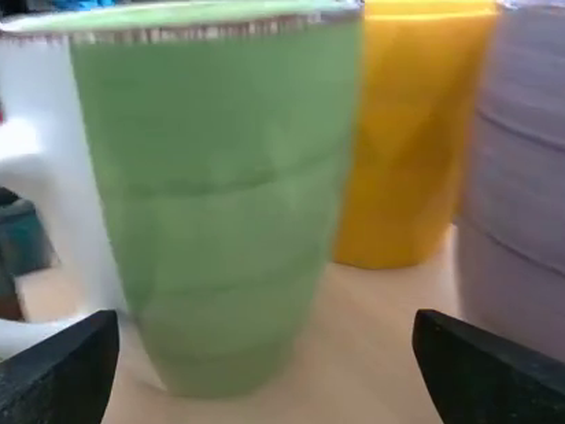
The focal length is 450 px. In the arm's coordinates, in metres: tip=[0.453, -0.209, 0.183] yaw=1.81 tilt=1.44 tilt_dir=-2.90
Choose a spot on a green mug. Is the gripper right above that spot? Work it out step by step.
Green mug: at (220, 192)
Spot straight below the gripper: (273, 325)
Gap right in the image ≈ -0.011 m
Gap up in the image ≈ -0.002 m
Image right, in the arm's axes = (cos(yaw), sin(yaw)) = (cos(1.81), sin(1.81)) = (-0.237, 0.972)
Image up, in the arm's axes = (-sin(yaw), cos(yaw)) = (-0.972, -0.237)
Move = gap right × image right + gap up × image up = -0.011 × (-0.237, 0.972) + (-0.002) × (-0.972, -0.237) = (0.005, -0.010) m
Target = tip + move = (0.453, -0.209) + (0.005, -0.010) = (0.458, -0.219) m
Length of the move = √(0.005² + (-0.010)²) = 0.011 m
Lined up (within 0.02 m)? 0.011 < 0.02, so yes
